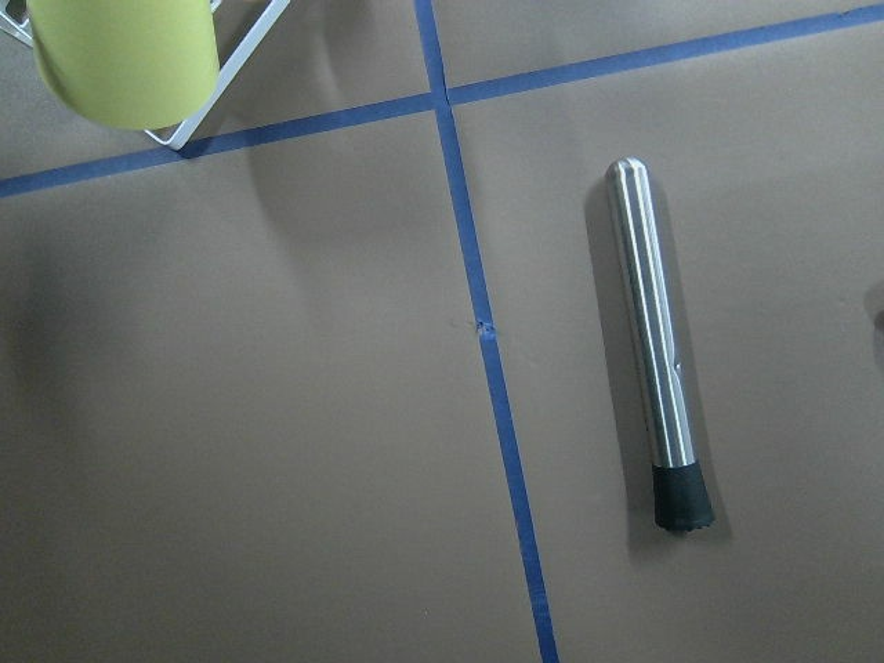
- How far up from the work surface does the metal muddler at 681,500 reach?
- 2 centimeters.
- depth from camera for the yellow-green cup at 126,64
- 25 centimeters.
